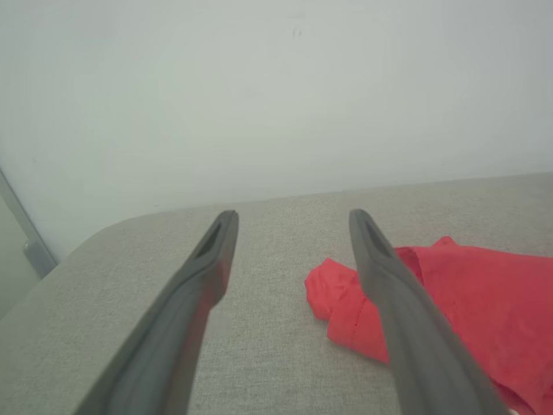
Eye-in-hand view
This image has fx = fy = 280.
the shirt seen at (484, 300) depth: 20.0 centimetres
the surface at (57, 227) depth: 77.0 centimetres
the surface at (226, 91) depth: 56.9 centimetres
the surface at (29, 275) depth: 75.5 centimetres
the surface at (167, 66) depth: 55.5 centimetres
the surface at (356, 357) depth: 21.6 centimetres
